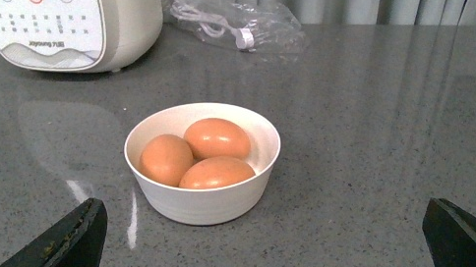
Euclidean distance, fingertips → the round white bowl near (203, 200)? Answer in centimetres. 16.9 centimeters.
